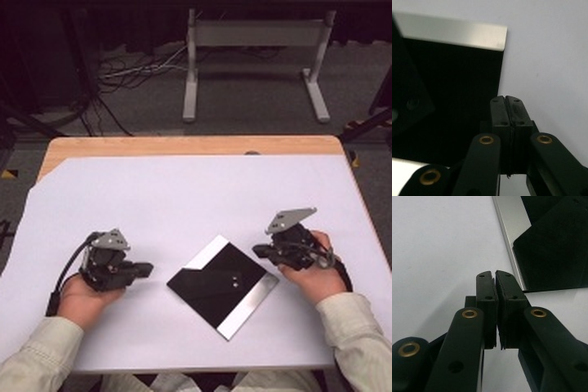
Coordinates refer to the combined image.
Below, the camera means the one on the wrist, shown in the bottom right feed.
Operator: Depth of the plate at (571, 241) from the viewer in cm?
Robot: ~18.5 centimetres
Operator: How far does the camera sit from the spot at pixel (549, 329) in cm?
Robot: ~6.7 centimetres
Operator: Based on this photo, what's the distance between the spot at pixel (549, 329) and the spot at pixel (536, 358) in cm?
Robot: ~1.3 centimetres
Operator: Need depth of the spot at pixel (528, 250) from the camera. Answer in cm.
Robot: ~16.5 centimetres
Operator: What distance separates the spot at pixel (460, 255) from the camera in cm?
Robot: ~14.6 centimetres
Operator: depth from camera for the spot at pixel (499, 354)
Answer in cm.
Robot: ~11.9 centimetres
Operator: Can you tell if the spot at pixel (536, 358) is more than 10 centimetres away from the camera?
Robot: no
